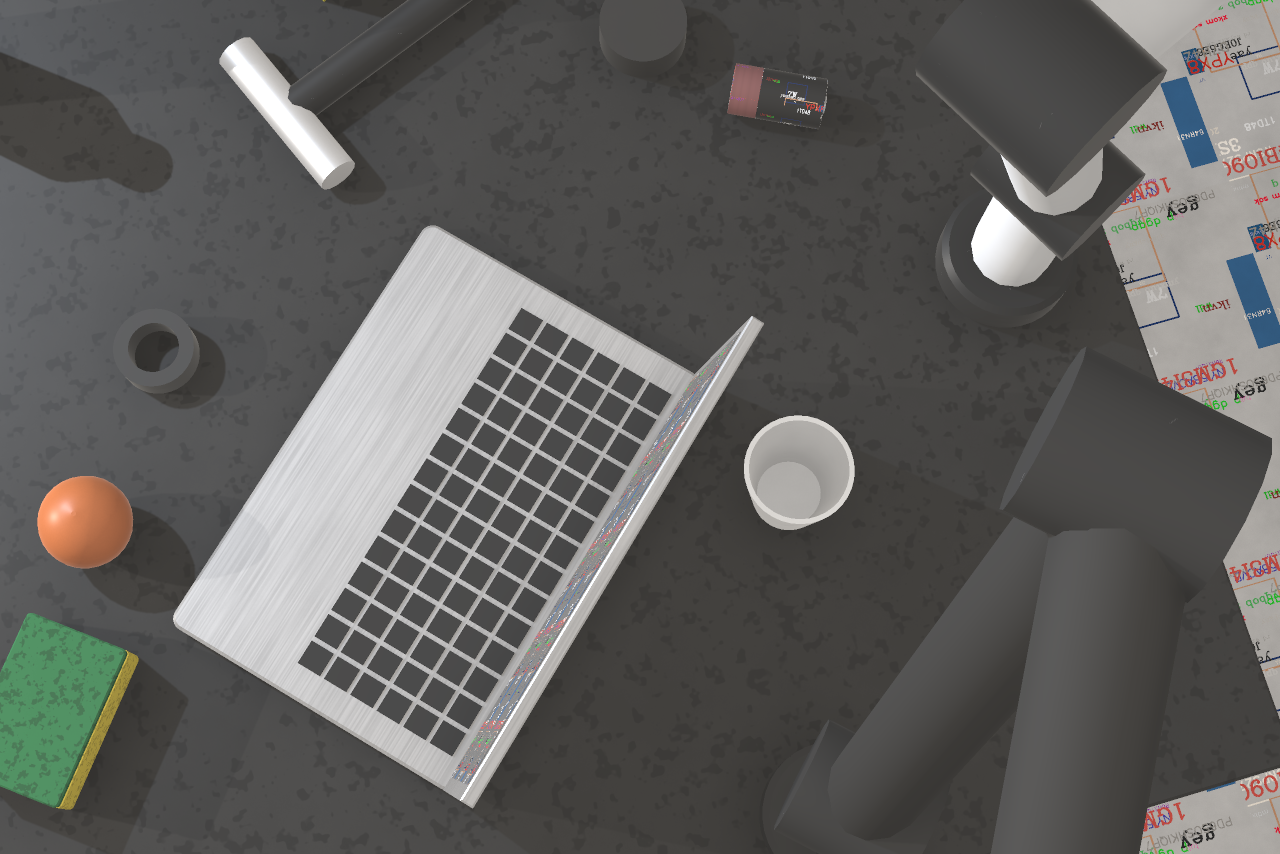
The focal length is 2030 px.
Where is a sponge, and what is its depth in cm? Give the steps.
Position in the image: (57, 708)
Endpoints: (14, 791), (84, 633)
Apparent size = √((84 − 14)² + (791 − 633)²) = 173 px
Physical size ≈ 10.0 cm
Distance from the camera = focal length × physical size / apparent size = 2030 × 10.0 / 173 = 117.3 cm
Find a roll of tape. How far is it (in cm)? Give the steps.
Position in the image: (142, 329)
Endpoints: (126, 320), (187, 381)
Apparent size = √((187 − 126)² + (381 − 320)²) = 86 px
Physical size ≈ 5.5 cm
Distance from the camera = focal length × physical size / apparent size = 2030 × 5.5 / 86 = 129.8 cm
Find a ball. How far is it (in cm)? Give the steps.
Position in the image: (85, 522)
Endpoints: (37, 522), (132, 522)
Apparent size = 132 − 37 = 95 px
Physical size ≈ 5.6 cm
Distance from the camera = focal length × physical size / apparent size = 2030 × 5.6 / 95 = 119.7 cm
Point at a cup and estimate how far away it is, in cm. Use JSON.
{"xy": [798, 471], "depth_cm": 128.0}
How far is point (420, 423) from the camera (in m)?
1.275
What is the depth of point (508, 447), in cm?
127.2
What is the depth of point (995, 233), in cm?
121.7
